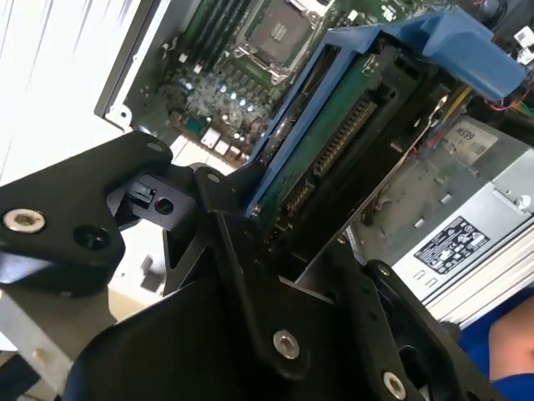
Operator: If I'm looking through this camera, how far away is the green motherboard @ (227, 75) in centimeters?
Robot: Approximately 41.2 centimeters.
